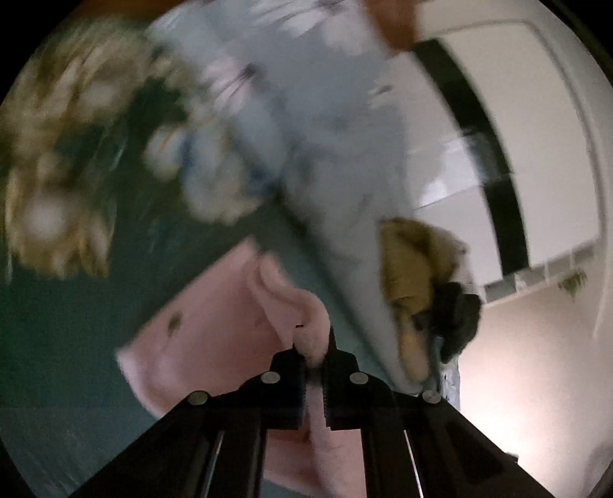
Along the camera's viewing axis, how much farther is pixel (405, 321) than the pink garment at (215, 326) (centimetres)?
approx. 23.9 cm
Order pixel (454, 147) and pixel (195, 400) by distance to the camera: which is closest?
pixel (195, 400)
20 cm — is pixel (234, 161) closer than that to the camera?
no
Give me the depth of pixel (216, 413). Use centimetres.
approx. 6.1 cm
Is distance camera to pixel (461, 141) smaller than 50 cm?
no
At what distance from the camera does pixel (299, 182) appear (centimetres)?
approx. 31.1 cm
